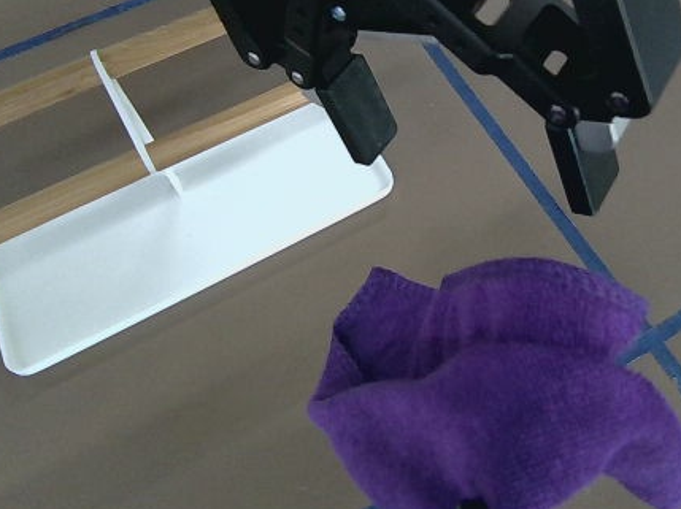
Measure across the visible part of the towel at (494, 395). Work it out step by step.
Actual span ≈ 7.9 cm
Opposite edges: (308, 408), (655, 385)
Span in pixels = √((655 - 308)² + (408 - 385)²) = 348 px
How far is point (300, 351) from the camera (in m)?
0.418
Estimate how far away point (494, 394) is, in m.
0.146
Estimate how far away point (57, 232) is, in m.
0.462
